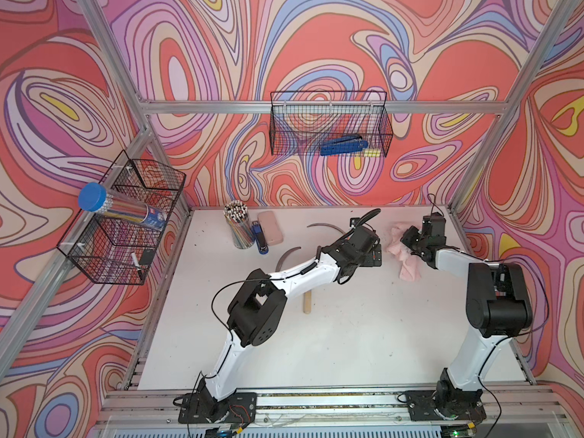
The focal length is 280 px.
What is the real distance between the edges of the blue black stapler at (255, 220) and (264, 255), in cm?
14.7
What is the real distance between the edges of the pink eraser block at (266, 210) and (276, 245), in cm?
17.5
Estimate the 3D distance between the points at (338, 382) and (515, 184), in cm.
82.4
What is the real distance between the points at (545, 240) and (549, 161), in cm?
21.7
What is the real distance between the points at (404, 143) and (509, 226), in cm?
45.0
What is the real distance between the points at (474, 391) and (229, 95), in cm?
106.3
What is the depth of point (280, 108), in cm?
89.3
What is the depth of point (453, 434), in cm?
72.2
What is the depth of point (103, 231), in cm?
71.4
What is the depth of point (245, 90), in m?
0.895
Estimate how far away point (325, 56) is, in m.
0.831
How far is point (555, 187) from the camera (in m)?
0.753
